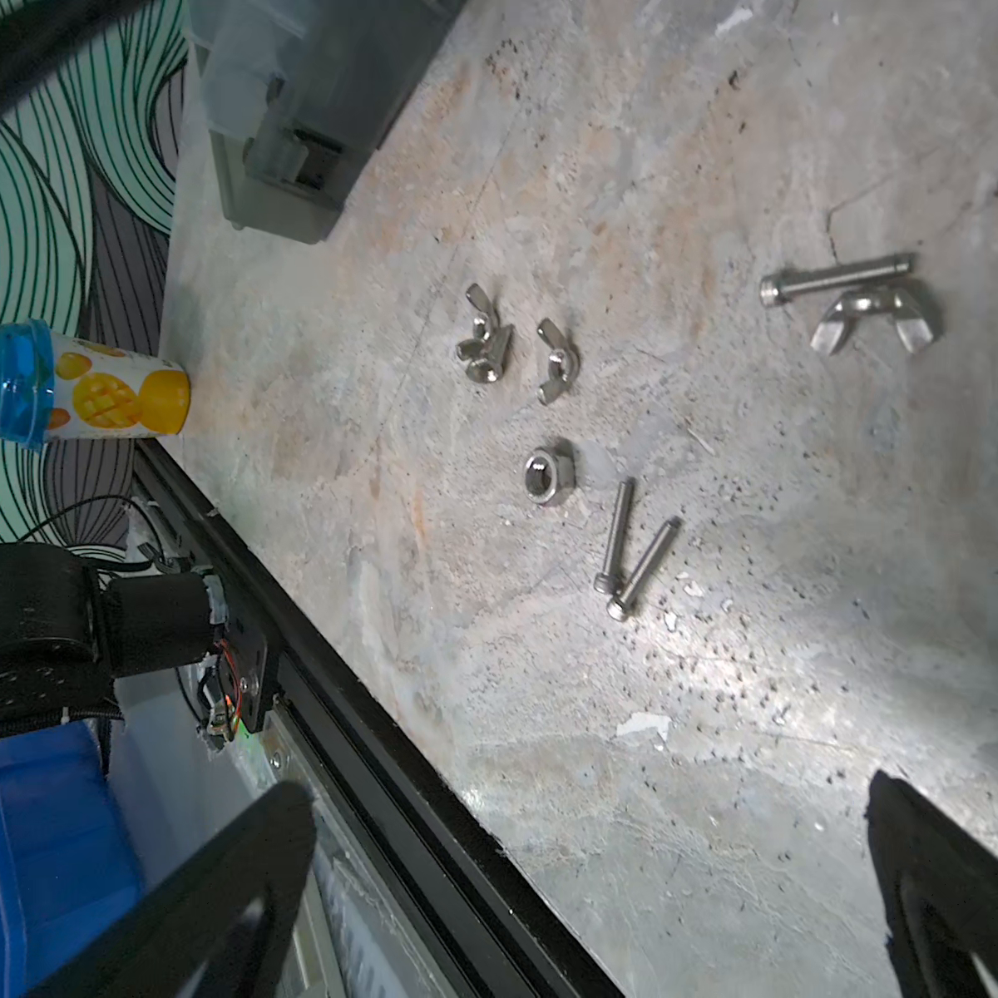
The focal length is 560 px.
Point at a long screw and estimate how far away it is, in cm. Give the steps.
Location: (624, 600)
Endpoints: (613, 619), (673, 517)
Size in pixels = √((673 - 613)² + (619 - 517)²) = 118 px
Real size ≈ 3.7 cm
Distance from the camera = focal length · real size / size in pixels = 560 · 3.7 / 118 = 17.6 cm
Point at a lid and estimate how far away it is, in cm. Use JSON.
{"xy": [21, 351], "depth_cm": 41.9}
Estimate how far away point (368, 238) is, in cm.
30.8
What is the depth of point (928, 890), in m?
0.08
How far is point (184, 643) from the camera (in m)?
0.39
